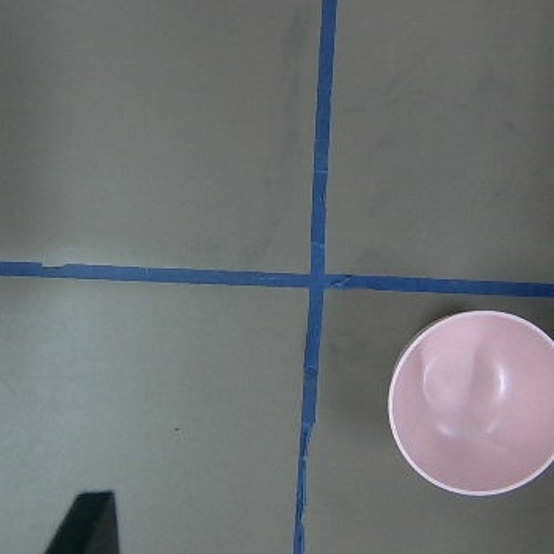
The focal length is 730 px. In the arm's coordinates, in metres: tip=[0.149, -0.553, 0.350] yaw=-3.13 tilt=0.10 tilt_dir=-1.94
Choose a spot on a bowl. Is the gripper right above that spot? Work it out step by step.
Bowl: pixel (482, 388)
Going straight down, the gripper lands at: (284, 322)
Gap right in the image ≈ 0.138 m
Gap up in the image ≈ -0.051 m
Image right, in the arm's axes = (cos(yaw), sin(yaw)) = (cos(-3.13), sin(-3.13)) = (-1.000, -0.012)
Image up, in the arm's axes = (-sin(yaw), cos(yaw)) = (0.012, -1.000)
Move = gap right × image right + gap up × image up = 0.138 × (-1.000, -0.012) + (-0.051) × (0.012, -1.000) = (-0.139, 0.049) m
New position = tip + move = (0.149, -0.553) + (-0.139, 0.049) = (0.010, -0.504) m
Length of the move = √((-0.139)² + 0.049²) = 0.147 m
Lined up (within 0.02 m)? 0.147 ≥ 0.02, so no
